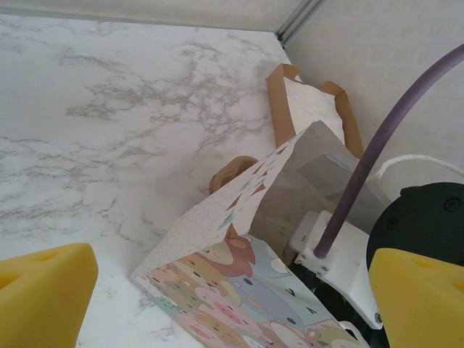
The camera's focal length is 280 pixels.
end effector lateral offset to the bag at pixel <239, 290> - 0.4 cm to the right
forward TCP travel left to the bag at pixel <239, 290> - 5.2 cm
Up/down to aim the fingers at the bag at pixel <239, 290> (camera frame) - Down
